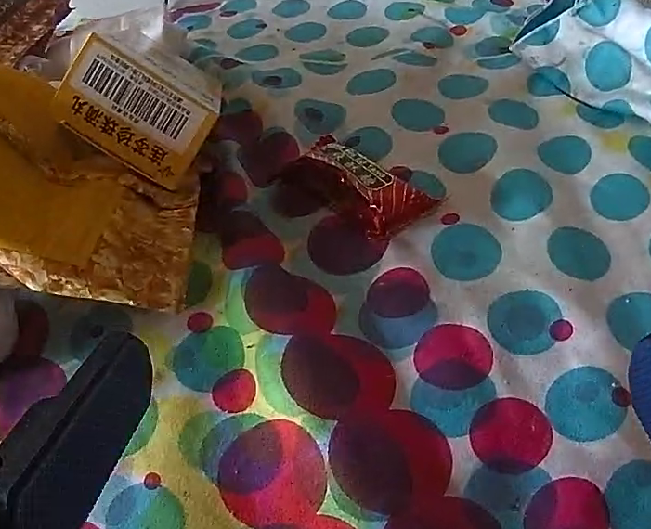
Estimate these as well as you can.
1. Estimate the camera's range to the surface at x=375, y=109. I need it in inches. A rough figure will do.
Around 10 in.
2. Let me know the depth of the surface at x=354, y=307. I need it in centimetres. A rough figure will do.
Around 19 cm.
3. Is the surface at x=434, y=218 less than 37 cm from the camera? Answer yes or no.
Yes.
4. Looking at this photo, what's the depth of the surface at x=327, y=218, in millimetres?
Around 213 mm.
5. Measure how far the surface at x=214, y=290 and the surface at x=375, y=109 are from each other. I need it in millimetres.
Around 114 mm.
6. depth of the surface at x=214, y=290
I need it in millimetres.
Around 196 mm.
